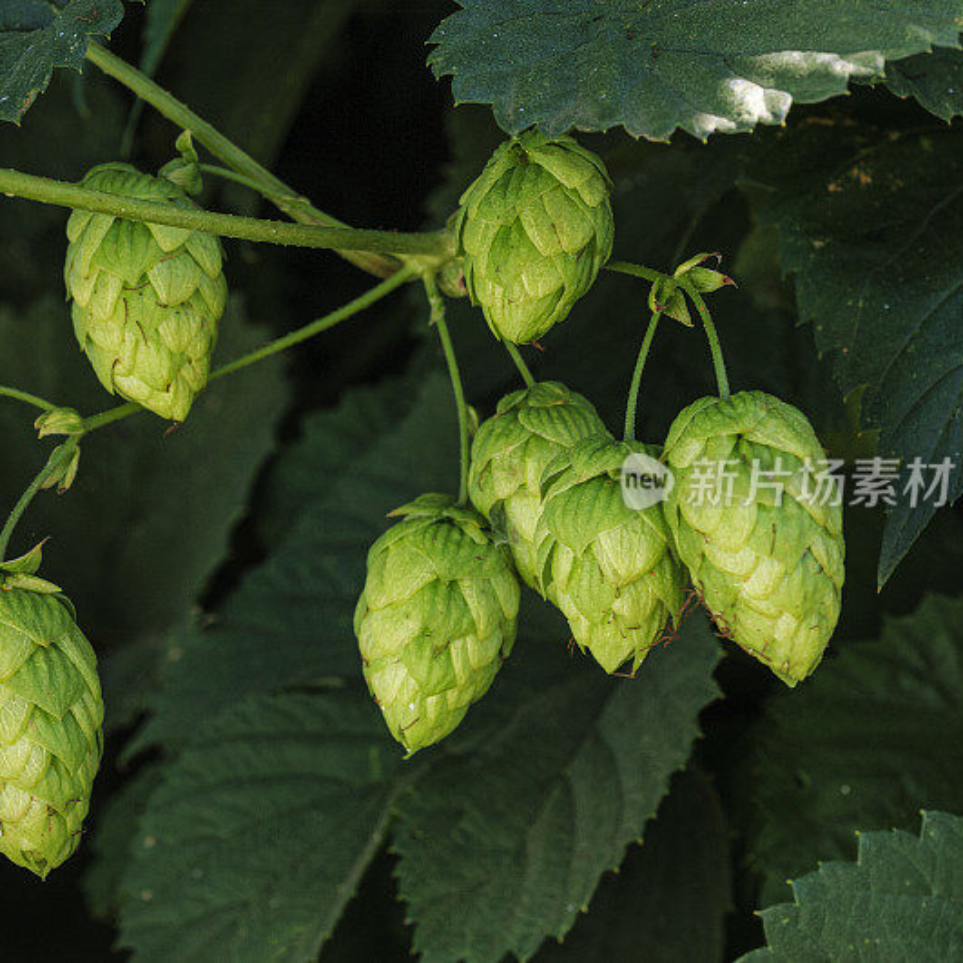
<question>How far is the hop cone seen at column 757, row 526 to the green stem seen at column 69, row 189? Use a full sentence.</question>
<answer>The hop cone seen at column 757, row 526 and the green stem seen at column 69, row 189 sit about 88mm from each other.</answer>
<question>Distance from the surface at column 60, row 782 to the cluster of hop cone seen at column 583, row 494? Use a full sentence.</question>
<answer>The surface at column 60, row 782 lies at a distance from the cluster of hop cone seen at column 583, row 494 of about 74mm.</answer>
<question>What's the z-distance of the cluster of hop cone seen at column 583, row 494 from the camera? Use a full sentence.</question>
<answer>Judging by eye, the cluster of hop cone seen at column 583, row 494 is 248mm from the camera.</answer>
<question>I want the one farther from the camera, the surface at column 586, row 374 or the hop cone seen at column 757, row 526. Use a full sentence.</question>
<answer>Of the surface at column 586, row 374 and the hop cone seen at column 757, row 526, the one farther from the camera is the surface at column 586, row 374.</answer>
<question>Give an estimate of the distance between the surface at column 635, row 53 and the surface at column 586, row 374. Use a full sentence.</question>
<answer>The real-world distance between the surface at column 635, row 53 and the surface at column 586, row 374 is approximately 95mm.</answer>
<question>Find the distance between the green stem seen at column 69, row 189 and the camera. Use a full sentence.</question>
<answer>The green stem seen at column 69, row 189 is at a depth of 241mm.</answer>
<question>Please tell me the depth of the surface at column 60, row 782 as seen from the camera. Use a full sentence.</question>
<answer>Along the camera's viewing axis, the surface at column 60, row 782 is 259mm out.</answer>
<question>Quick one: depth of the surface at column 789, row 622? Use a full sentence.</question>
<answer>The camera is separated from the surface at column 789, row 622 by 238mm.</answer>
